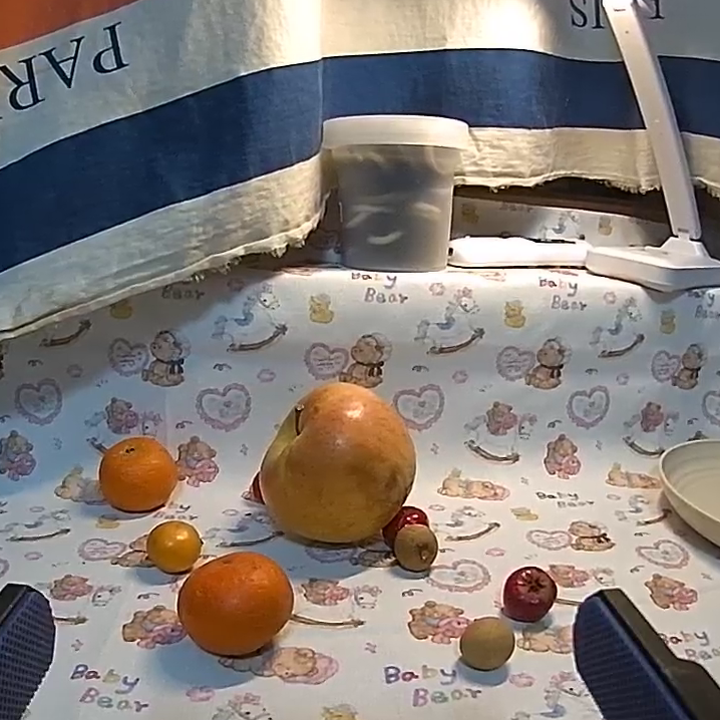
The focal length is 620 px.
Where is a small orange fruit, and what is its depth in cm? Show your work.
Position in the image: (237, 600)
Endpoints: (195, 643), (275, 562)
Size in the image = √((275 − 195)² + (643 − 562)²) = 114 px
Real size ≈ 4.8 cm
Distance from the camera = focal length × real size / size in the image = 620 × 4.8 / 114 = 26.1 cm
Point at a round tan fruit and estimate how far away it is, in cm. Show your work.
Position in the image: (342, 459)
Endpoints: (300, 537), (380, 397)
Size in the image = √((380 − 300)² + (537 − 397)²) = 161 px
Real size ≈ 8.6 cm
Distance from the camera = focal length × real size / size in the image = 620 × 8.6 / 161 = 33.1 cm
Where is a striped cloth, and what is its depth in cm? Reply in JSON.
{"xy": [2, 38], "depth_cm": 29.4}
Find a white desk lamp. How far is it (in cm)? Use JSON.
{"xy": [682, 265], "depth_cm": 39.5}
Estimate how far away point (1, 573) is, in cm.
30.7
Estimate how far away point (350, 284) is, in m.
0.40
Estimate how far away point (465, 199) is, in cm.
50.2
